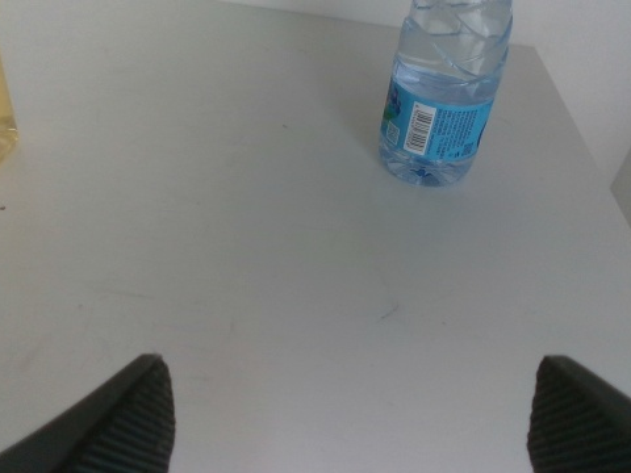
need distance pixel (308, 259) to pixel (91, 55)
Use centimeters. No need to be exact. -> ~27 centimetres
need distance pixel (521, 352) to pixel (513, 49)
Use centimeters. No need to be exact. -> ~39 centimetres
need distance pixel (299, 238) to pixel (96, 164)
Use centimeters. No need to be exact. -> ~13 centimetres
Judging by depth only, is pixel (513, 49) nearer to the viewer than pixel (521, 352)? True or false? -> false
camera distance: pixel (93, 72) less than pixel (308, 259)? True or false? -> false
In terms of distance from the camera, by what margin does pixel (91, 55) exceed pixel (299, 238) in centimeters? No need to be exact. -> ~13 centimetres
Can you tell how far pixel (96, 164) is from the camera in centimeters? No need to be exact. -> ~37 centimetres
